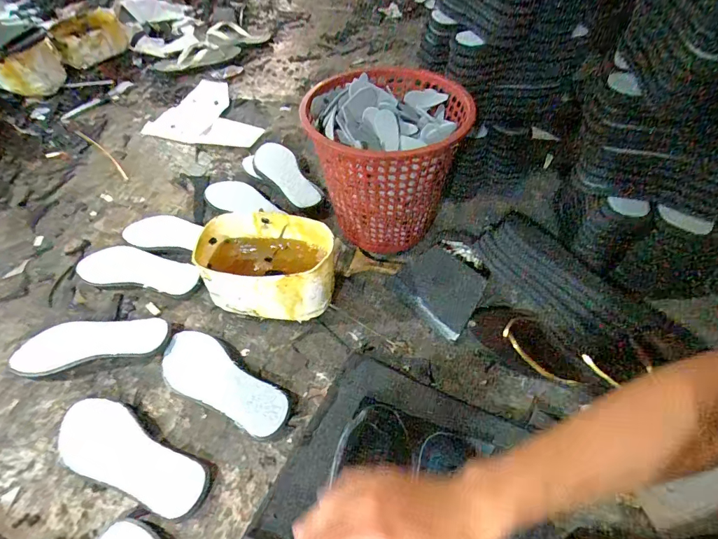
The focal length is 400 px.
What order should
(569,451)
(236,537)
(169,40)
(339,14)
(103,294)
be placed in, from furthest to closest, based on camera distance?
(339,14)
(169,40)
(103,294)
(236,537)
(569,451)

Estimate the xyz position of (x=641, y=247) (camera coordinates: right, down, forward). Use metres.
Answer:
(0.444, -0.035, 0.631)

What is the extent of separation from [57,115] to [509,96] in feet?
3.595

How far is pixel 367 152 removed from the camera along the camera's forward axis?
1.740 ft

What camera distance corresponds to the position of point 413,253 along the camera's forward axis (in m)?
0.743

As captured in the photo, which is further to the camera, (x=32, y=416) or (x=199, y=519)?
(x=32, y=416)

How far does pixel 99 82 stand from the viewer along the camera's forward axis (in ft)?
3.682

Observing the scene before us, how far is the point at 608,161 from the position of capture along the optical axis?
1.860 feet

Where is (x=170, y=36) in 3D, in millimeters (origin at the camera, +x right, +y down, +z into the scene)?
(-592, -730, 1258)

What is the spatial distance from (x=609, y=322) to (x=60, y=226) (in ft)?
3.464

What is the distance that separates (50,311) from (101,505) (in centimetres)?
34.2

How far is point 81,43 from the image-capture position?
1.128m

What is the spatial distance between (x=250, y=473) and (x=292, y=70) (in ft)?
3.443

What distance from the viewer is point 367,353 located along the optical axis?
1.997 ft

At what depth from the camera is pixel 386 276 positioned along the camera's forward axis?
2.287ft

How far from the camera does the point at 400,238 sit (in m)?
0.707

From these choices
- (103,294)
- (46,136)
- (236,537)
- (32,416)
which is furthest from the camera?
(46,136)

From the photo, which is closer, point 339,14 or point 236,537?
point 236,537

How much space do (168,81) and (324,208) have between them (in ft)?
2.332

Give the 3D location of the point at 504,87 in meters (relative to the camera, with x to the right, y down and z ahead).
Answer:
(0.243, -0.302, 0.667)

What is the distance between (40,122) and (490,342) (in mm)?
1173

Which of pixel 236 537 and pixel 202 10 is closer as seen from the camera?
pixel 236 537

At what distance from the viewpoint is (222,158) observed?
3.043 ft
